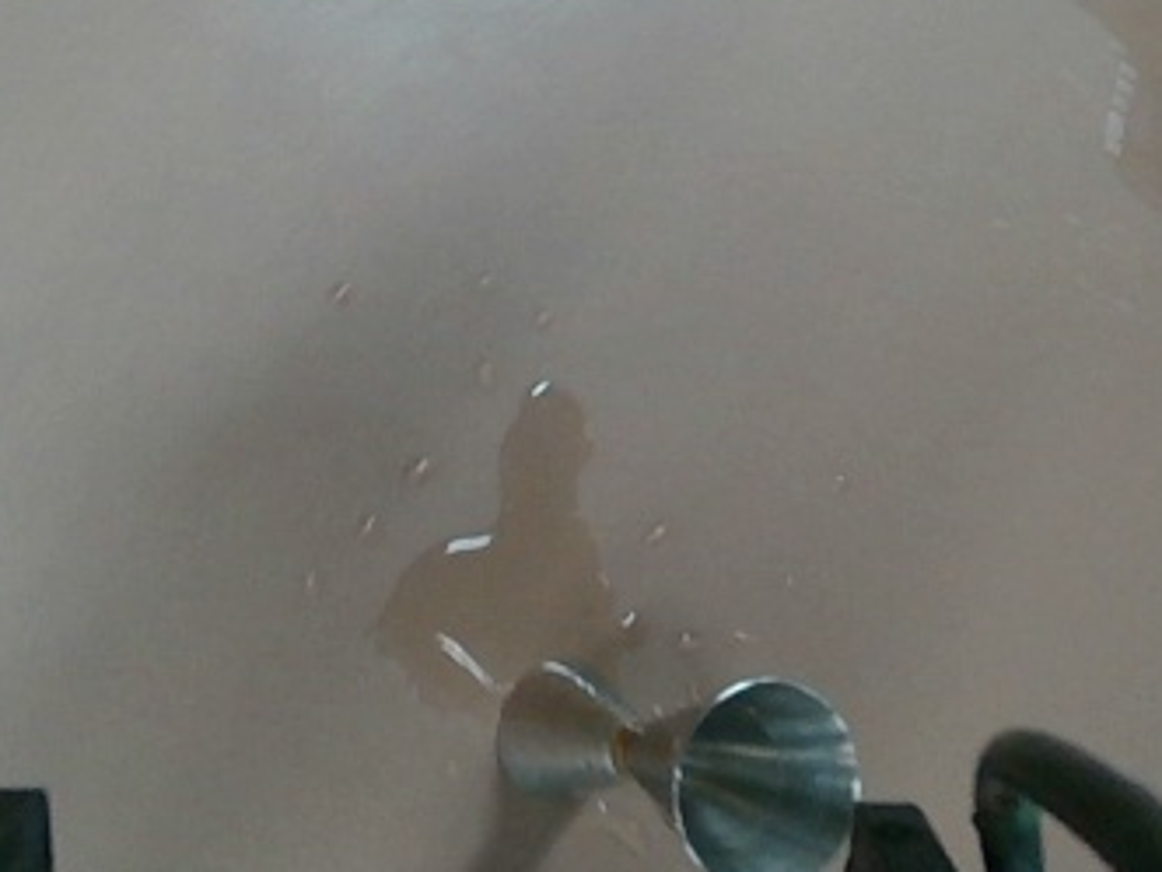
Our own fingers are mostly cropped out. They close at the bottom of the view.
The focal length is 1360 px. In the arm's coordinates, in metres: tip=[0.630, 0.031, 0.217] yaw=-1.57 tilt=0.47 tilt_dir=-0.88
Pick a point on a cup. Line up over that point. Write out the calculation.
Cup: pixel (708, 761)
Going straight down, the gripper lands at: (206, 742)
Error right in the picture ≈ 0.102 m
Error up in the picture ≈ -0.002 m
Picture right, in the arm's axes = (cos(yaw), sin(yaw)) = (cos(-1.57), sin(-1.57)) = (0.001, -1.000)
Picture up, in the arm's axes = (-sin(yaw), cos(yaw)) = (1.000, 0.001)
Move = error right × picture right + error up × picture up = 0.102 × (0.001, -1.000) + (-0.002) × (1.000, 0.001) = (-0.002, -0.102) m
New position = tip + move = (0.630, 0.031) + (-0.002, -0.102) = (0.628, -0.071) m
Distance to move = √((-0.002)² + (-0.102)²) = 0.102 m
Already lined up (within 0.02 m)? 0.102 ≥ 0.02, so no
